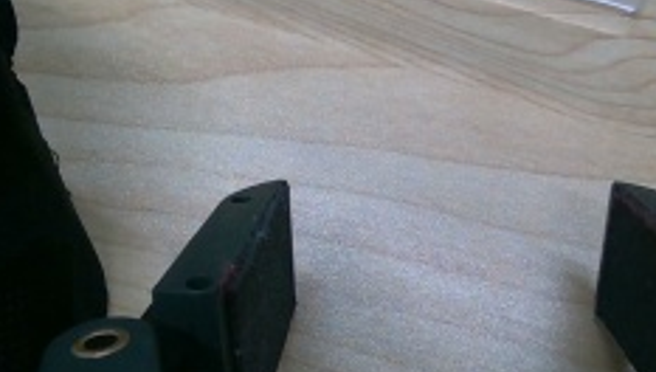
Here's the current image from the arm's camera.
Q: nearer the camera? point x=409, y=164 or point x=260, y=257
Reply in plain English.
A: From the camera's viewpoint, the closer of point x=409, y=164 and point x=260, y=257 is point x=260, y=257.
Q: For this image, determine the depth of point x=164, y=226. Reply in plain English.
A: Point x=164, y=226 has a depth from the camera of 12.7 centimetres.
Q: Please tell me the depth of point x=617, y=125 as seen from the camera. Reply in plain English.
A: The z-distance from the camera to point x=617, y=125 is 12.8 centimetres.
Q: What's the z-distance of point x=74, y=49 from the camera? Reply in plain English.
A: The camera depth at point x=74, y=49 is 15.3 centimetres.
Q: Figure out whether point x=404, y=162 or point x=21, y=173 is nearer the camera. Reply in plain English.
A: Looking at point x=21, y=173 and point x=404, y=162, the camera sits closer to point x=21, y=173.
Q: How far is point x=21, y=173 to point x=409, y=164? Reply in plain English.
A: The estimated distance from point x=409, y=164 to point x=21, y=173 is 7.1 centimetres.
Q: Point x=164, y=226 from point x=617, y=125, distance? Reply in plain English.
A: The Euclidean distance from point x=164, y=226 to point x=617, y=125 measures 9.8 centimetres.
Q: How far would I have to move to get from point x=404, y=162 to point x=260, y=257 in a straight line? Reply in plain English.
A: The estimated distance from point x=260, y=257 to point x=404, y=162 is 5.7 centimetres.
